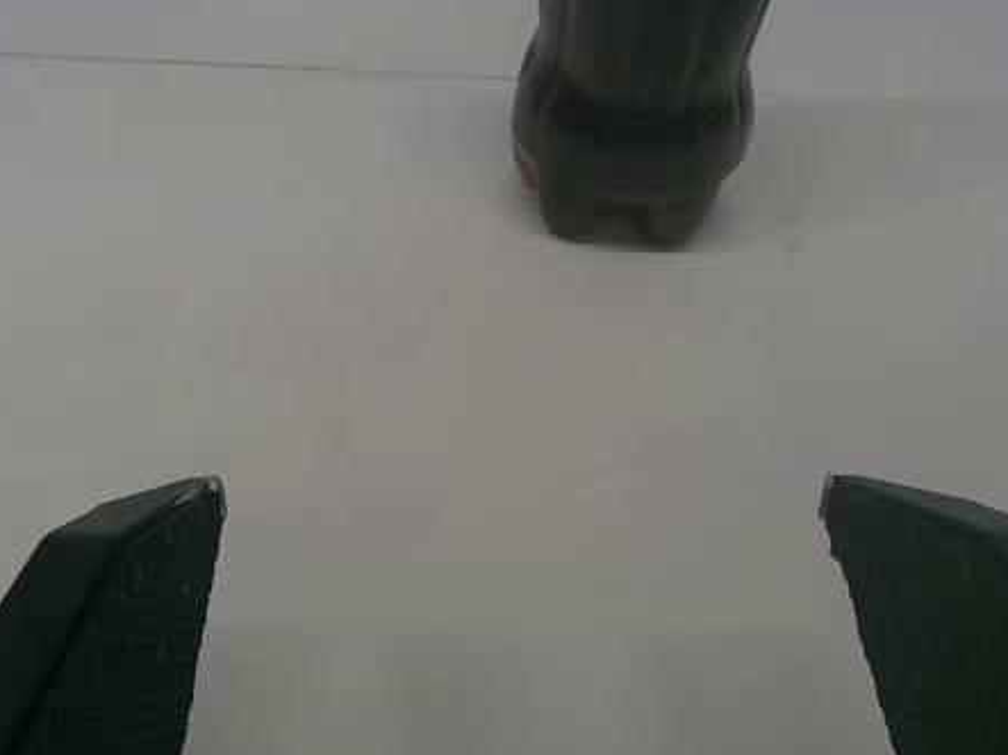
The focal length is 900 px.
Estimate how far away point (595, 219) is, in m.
0.226
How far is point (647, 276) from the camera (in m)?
0.222
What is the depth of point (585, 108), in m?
0.198
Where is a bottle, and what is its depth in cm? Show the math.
Location: (642, 87)
Edge pixels: (533, 35), (748, 64)
Apparent span = √((748 − 533)² + (64 − 35)²) = 217 px
Actual span ≈ 4.8 cm
Depth = focal length × actual span / apparent span = 900 × 4.8 / 217 = 19.9 cm
